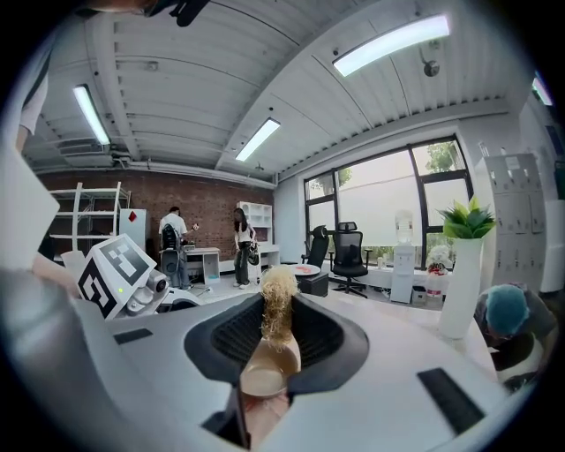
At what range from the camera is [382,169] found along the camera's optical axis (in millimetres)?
2048

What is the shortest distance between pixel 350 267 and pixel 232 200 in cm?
309.5

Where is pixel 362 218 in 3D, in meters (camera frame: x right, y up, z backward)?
(1.683, 0.209, -2.445)

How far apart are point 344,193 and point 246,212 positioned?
239.9 cm

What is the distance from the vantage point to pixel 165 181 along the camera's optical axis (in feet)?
7.78

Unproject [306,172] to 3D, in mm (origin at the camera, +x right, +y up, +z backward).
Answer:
(680, 1400, -3132)

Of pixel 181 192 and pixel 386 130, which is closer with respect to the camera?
pixel 386 130

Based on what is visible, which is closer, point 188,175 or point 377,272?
point 377,272

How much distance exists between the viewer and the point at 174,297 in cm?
15.1

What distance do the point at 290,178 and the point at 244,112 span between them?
2.27 meters

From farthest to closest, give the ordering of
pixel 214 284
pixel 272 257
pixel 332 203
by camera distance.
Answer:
pixel 272 257, pixel 332 203, pixel 214 284

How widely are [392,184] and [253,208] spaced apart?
3170 millimetres

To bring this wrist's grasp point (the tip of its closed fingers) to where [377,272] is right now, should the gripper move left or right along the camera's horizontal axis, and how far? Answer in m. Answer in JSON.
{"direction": "right", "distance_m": 1.627}

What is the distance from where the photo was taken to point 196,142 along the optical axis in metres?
2.07

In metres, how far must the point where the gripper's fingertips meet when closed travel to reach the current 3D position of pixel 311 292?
0.36

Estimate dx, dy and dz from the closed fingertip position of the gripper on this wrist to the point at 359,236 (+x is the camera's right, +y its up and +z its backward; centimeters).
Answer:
(135.0, -7.0, -192.3)

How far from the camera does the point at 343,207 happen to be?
2.75m

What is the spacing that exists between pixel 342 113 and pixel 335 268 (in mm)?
2422

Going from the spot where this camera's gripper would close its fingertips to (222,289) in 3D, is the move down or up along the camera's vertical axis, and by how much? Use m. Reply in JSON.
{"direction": "down", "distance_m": 1.129}

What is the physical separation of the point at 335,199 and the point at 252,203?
2.10m

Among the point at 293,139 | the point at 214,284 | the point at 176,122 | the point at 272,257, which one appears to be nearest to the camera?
the point at 176,122

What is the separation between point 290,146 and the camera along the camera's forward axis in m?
2.51

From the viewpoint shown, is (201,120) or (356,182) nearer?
(201,120)

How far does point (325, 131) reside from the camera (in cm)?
201.4

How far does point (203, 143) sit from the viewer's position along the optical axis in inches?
84.12

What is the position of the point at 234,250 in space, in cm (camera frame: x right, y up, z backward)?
(-118.7, -56.7, -339.0)

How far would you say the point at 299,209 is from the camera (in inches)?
132.54
